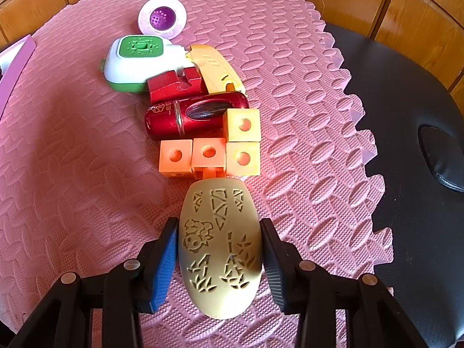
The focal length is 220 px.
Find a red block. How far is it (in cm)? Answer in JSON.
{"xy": [167, 86], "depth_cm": 14.1}
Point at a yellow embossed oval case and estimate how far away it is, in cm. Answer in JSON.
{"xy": [218, 229], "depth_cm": 10.0}
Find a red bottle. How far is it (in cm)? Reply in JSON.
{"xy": [187, 118], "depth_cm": 13.8}
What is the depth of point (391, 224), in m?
0.127
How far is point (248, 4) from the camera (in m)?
0.280
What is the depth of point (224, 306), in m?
0.088
